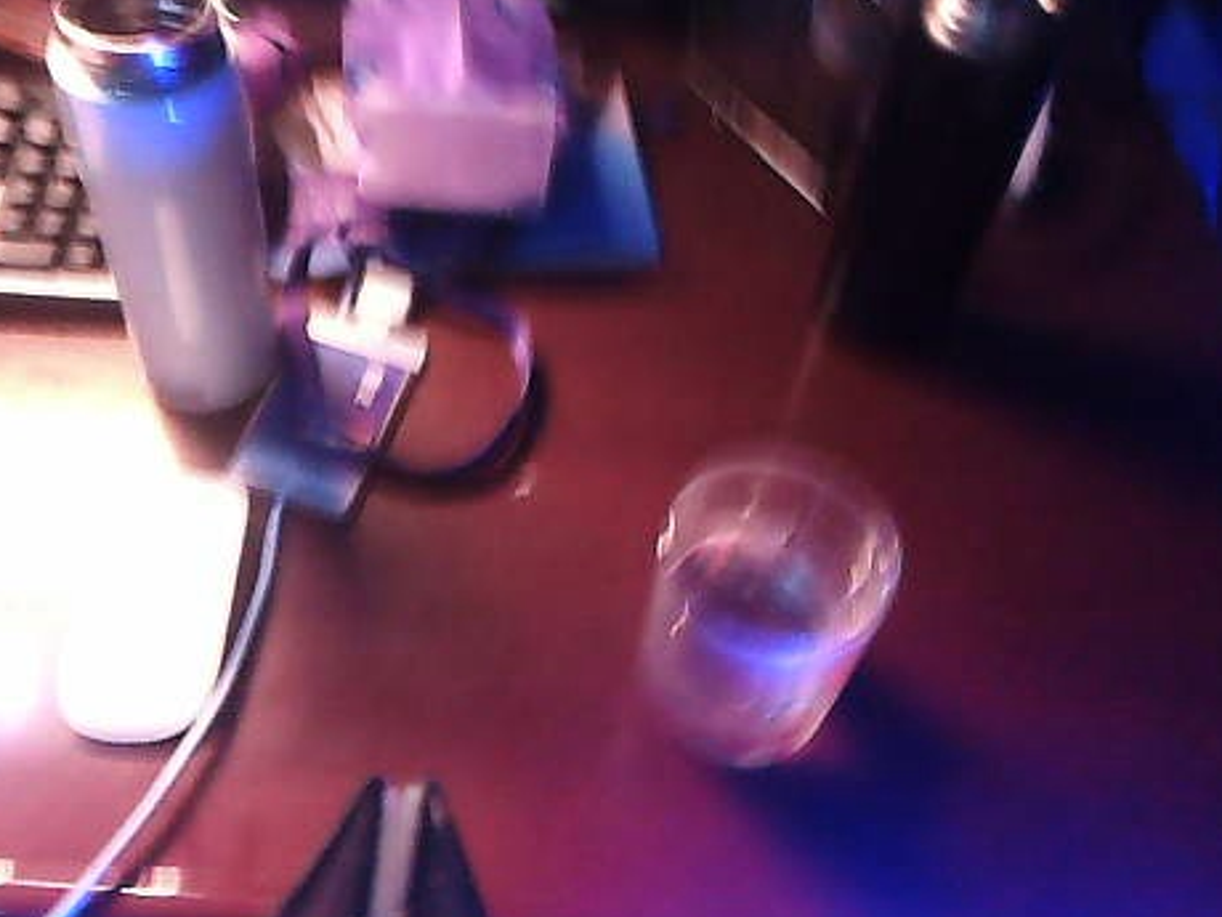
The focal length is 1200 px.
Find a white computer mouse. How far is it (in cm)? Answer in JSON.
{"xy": [150, 620], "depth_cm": 47.8}
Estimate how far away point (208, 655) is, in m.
0.47
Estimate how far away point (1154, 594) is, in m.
0.51
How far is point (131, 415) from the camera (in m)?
0.56
